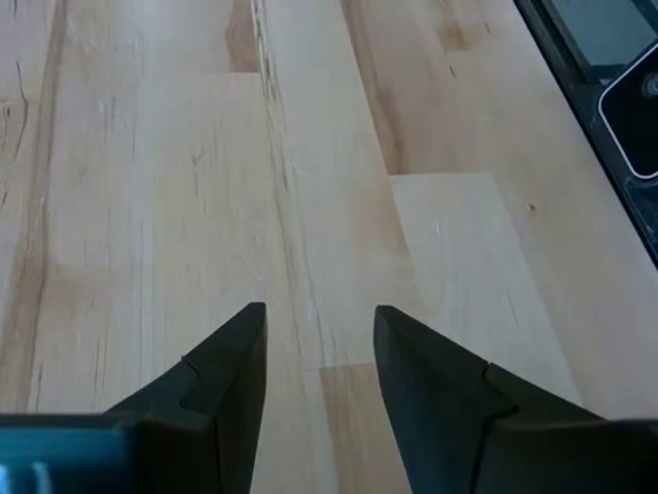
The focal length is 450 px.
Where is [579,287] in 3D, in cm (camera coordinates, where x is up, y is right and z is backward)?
(-1.5, 9.2, -17.2)

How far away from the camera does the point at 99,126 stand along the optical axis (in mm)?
167

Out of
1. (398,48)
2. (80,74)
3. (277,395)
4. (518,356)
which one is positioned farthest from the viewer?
(398,48)

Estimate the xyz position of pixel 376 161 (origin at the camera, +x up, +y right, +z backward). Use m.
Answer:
(0.035, 0.019, -0.183)

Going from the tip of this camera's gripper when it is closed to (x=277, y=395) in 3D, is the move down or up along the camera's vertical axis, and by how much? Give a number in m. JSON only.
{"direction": "down", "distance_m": 0.026}

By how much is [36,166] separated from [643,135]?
0.229 metres

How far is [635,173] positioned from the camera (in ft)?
0.592

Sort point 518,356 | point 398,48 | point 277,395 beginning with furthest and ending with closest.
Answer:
point 398,48
point 518,356
point 277,395

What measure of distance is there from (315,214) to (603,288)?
11.1 cm

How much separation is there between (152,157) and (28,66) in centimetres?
7.2

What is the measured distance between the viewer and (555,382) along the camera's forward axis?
6.05 inches

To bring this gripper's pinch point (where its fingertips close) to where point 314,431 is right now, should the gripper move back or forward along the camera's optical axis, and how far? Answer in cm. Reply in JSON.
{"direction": "forward", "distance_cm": 2.3}

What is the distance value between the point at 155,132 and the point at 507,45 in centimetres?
17.7

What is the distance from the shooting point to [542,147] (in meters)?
0.202

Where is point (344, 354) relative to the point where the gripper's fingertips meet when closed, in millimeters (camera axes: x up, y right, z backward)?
(-15, 5, -35)

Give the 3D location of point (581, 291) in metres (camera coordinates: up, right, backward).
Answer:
(-0.016, 0.093, -0.172)

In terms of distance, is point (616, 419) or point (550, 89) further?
point (550, 89)

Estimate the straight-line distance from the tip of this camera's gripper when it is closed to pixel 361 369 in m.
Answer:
0.040

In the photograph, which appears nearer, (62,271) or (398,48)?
(62,271)

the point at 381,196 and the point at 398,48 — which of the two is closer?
the point at 381,196

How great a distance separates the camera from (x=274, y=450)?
0.422ft

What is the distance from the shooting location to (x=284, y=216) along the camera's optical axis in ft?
0.538

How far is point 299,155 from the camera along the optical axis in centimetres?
17.7

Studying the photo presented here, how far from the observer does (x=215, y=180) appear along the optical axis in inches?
6.52

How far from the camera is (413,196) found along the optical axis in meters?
0.178

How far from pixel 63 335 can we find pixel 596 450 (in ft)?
0.457

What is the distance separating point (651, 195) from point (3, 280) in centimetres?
24.2
